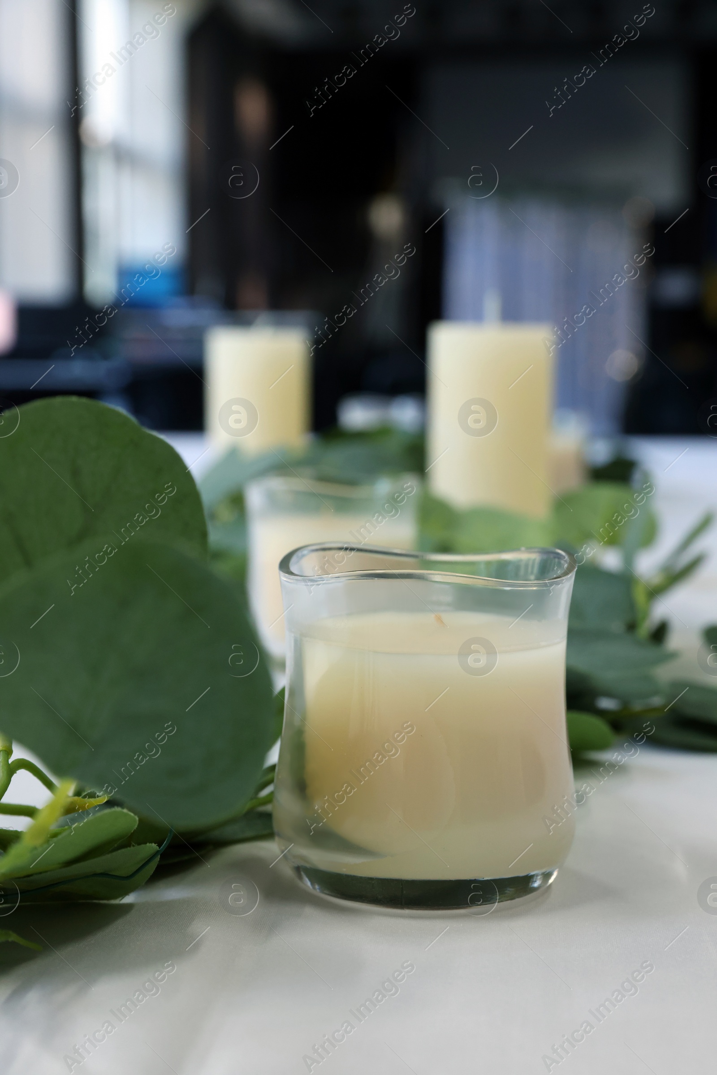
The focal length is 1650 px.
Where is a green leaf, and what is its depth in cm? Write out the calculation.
Position in the image: (90, 877)
Opposite edges: (3, 895), (158, 860)
Size in the image = √((158 - 3)² + (895 - 860)²) = 159 px
Real size ≈ 3.8 cm
Distance from the camera = focal length · real size / size in the image = 1650 · 3.8 / 159 = 39.4 cm
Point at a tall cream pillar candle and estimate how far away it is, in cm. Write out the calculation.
Position in the image: (490, 414)
Opposite edges: (484, 324), (497, 507)
Size in the image = √((497 - 484)² + (507 - 324)²) = 183 px
Real size ≈ 10.0 cm
Distance from the camera = focal length · real size / size in the image = 1650 · 10.0 / 183 = 90.2 cm
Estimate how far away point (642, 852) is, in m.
0.468
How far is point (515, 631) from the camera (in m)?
0.435
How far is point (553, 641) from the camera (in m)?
0.439
